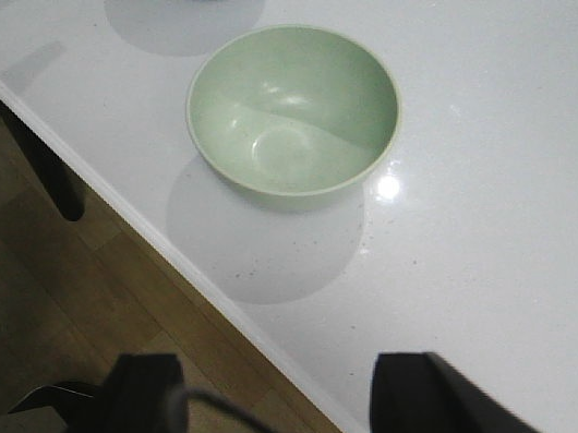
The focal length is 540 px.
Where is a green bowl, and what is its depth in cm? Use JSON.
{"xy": [292, 104], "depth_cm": 38.3}
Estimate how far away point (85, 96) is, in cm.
41.1
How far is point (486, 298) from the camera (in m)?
0.338
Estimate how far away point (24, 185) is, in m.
1.308
